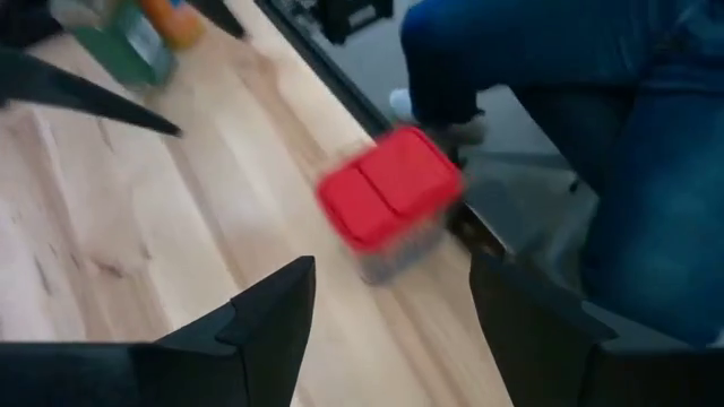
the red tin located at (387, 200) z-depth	6.9 inches
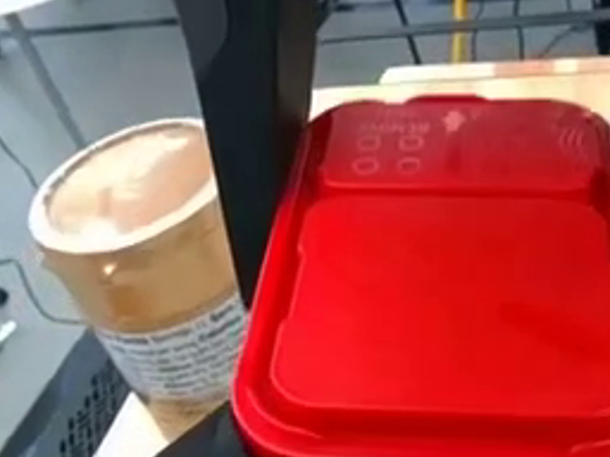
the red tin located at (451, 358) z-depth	3.1 inches
